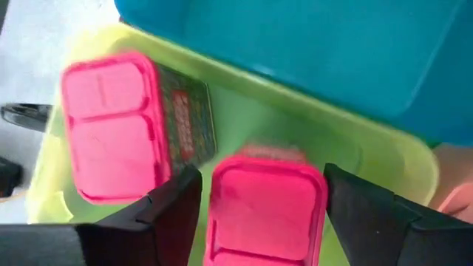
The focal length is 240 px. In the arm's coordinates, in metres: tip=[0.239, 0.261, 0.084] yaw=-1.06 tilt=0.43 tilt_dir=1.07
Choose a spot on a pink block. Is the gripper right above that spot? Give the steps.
Pink block: at (267, 210)
Going straight down, the gripper lands at: (260, 177)
Gap right in the image: about 0.005 m
Gap up in the image: about -0.009 m
Image right, in the arm's axes = (cos(yaw), sin(yaw)) = (cos(-1.06), sin(-1.06)) = (0.489, -0.872)
Image up, in the arm's axes = (-sin(yaw), cos(yaw)) = (0.872, 0.489)
Move = gap right * image right + gap up * image up = 0.005 * (0.489, -0.872) + (-0.009) * (0.872, 0.489) = (-0.005, -0.009) m
Target = tip + move = (0.239, 0.261) + (-0.005, -0.009) = (0.234, 0.252) m
Length of the move = sqrt((-0.005)^2 + (-0.009)^2) = 0.010 m
Lined up (within 0.02 m)? 0.010 < 0.02, so yes
